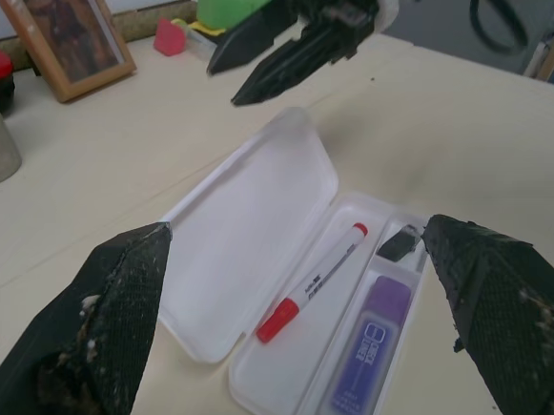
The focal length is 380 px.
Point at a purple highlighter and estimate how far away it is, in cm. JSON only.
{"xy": [358, 380], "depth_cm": 22.1}
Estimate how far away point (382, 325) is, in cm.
24.5
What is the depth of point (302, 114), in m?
0.315
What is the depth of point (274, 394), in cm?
22.8
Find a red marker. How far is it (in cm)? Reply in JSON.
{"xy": [306, 289], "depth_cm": 27.4}
